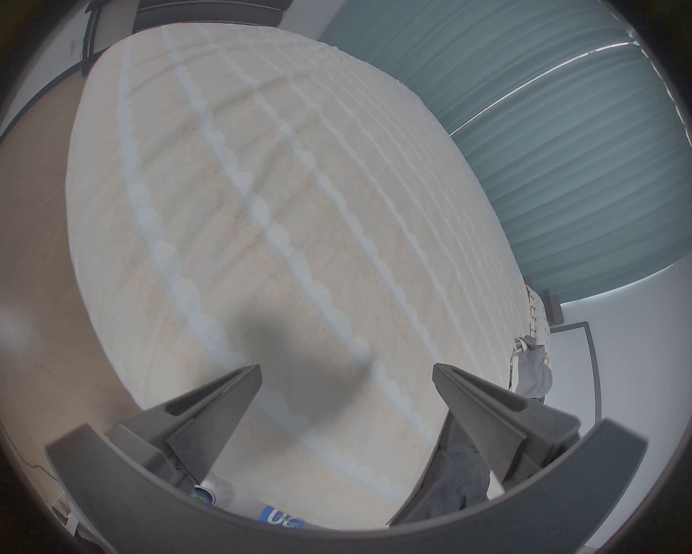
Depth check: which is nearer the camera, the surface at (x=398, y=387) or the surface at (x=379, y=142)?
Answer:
surface at (x=398, y=387)
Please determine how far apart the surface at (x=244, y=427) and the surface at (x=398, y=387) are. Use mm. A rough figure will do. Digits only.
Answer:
137
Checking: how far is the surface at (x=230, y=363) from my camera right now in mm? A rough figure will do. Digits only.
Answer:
96
